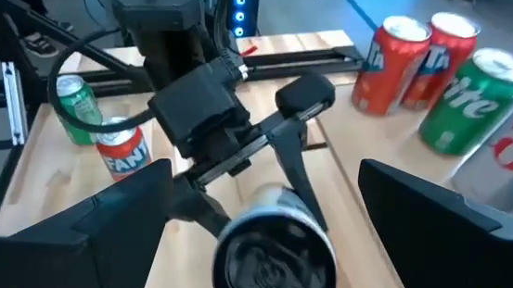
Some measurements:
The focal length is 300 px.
The tall can at pixel (x=400, y=43) sideways from the fingers: how far?
[A] 17 cm right
[B] 17 cm left
Answer: A
The green can at pixel (x=484, y=90) sideways from the fingers: how far?
[A] 23 cm left
[B] 23 cm right
Answer: B
The white can at pixel (x=497, y=178) sideways from the fingers: how far?
[A] 24 cm right
[B] 24 cm left
Answer: A
If the end effector travels 31 cm straight along where it's pointed, does it stop short of the white can at pixel (x=497, y=178)?
[A] Yes
[B] No
Answer: B
